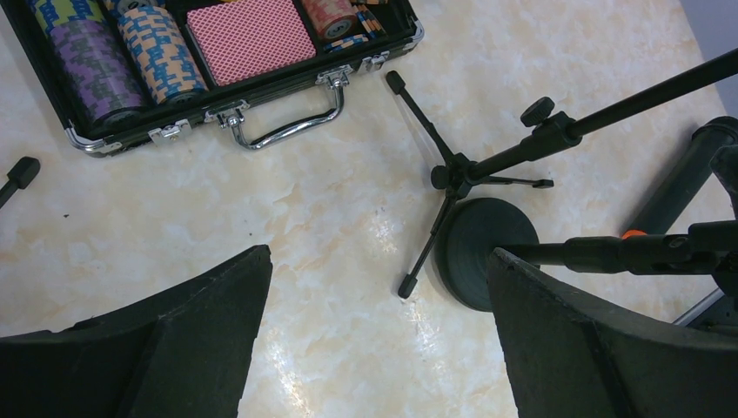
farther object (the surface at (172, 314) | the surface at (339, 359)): surface at (339, 359)
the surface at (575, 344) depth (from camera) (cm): 8
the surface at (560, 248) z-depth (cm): 27
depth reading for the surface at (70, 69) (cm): 25
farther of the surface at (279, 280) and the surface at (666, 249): surface at (279, 280)
